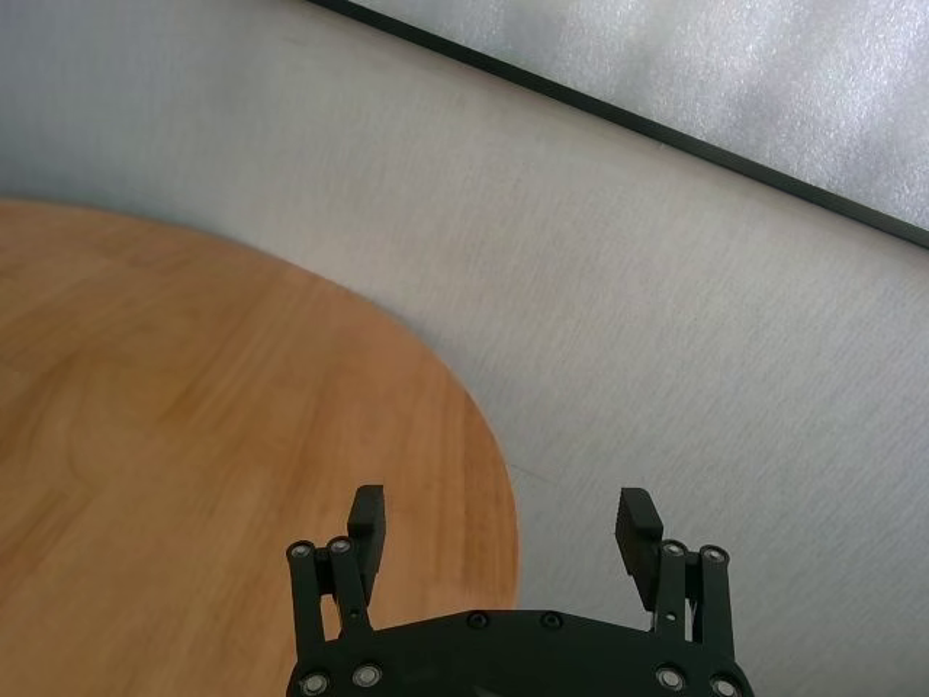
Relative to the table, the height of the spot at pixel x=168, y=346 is 0.0 in.
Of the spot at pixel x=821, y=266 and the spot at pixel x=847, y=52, the spot at pixel x=821, y=266 is lower.
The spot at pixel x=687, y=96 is 10.7 in above the table.
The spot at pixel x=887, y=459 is 2.4 in above the table.
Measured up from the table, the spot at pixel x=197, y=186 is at 1.5 in.
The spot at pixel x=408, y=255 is 2.3 in above the table.
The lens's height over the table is 9.9 in.
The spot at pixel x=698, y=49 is 12.0 in above the table.
